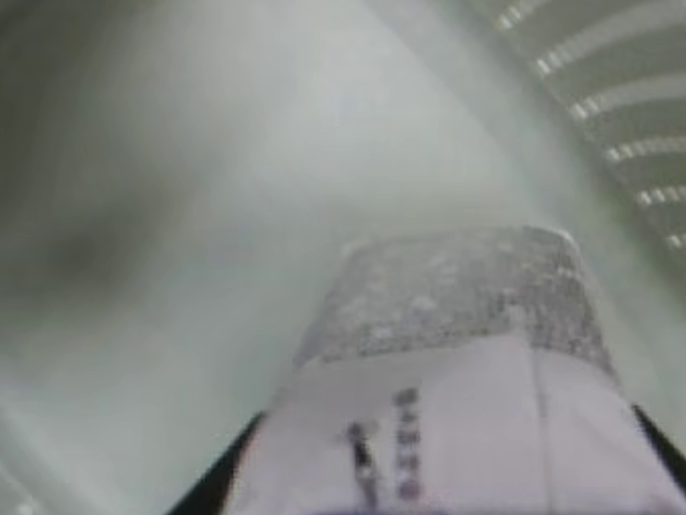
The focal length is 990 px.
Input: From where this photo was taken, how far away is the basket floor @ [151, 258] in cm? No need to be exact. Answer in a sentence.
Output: From the lens, the basket floor @ [151, 258] is about 27 centimetres away.
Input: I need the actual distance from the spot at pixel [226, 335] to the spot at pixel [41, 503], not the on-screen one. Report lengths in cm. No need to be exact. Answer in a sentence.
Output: Measured point to point, the spot at pixel [226, 335] and the spot at pixel [41, 503] are 6 centimetres apart.
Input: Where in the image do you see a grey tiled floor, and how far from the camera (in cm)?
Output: I can't see the grey tiled floor here.
